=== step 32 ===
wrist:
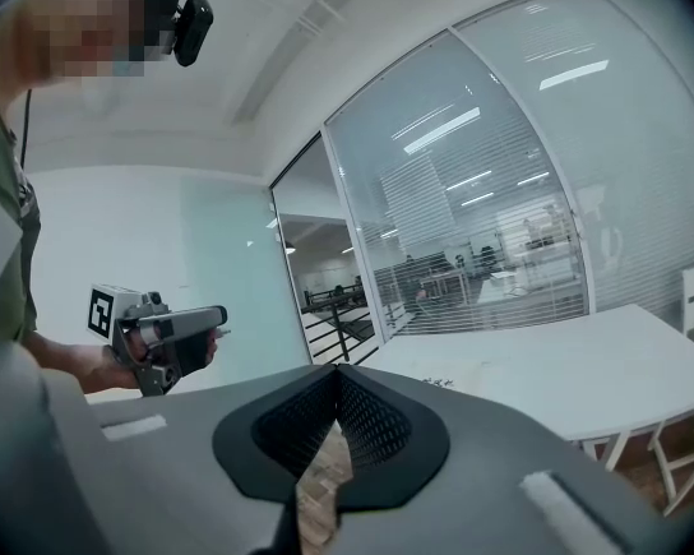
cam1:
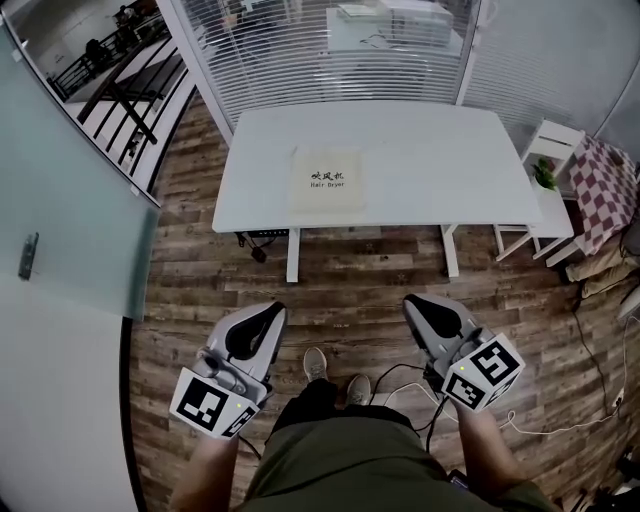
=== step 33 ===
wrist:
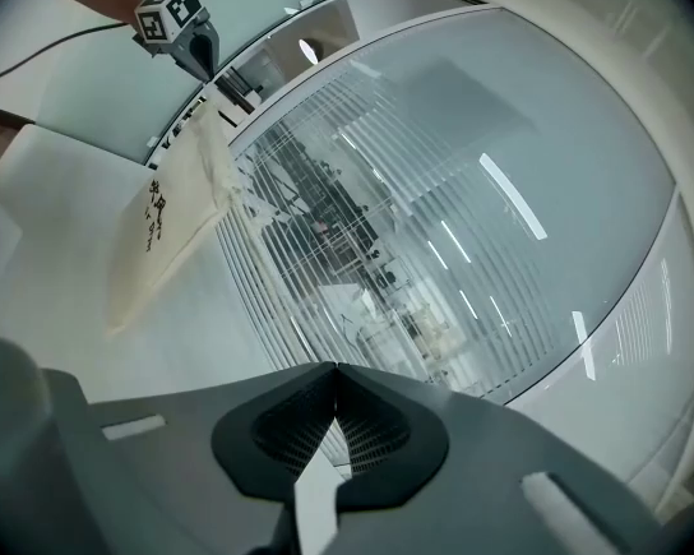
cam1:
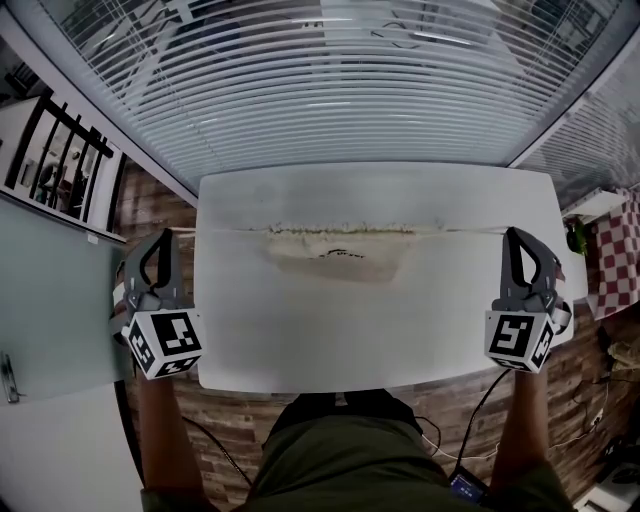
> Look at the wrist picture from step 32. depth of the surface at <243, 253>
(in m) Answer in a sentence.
The surface at <243, 253> is at a depth of 1.57 metres.
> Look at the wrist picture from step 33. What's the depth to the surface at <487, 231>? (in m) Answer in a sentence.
The distance from the camera to the surface at <487, 231> comes out to 0.37 metres.
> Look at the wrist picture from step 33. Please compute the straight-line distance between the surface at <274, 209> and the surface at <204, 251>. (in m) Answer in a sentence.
From the surface at <274, 209> to the surface at <204, 251> it is 0.23 metres.
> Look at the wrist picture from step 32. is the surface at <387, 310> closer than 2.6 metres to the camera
Yep
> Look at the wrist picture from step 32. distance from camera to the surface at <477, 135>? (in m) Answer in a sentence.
The z-distance from the camera to the surface at <477, 135> is 0.66 metres.
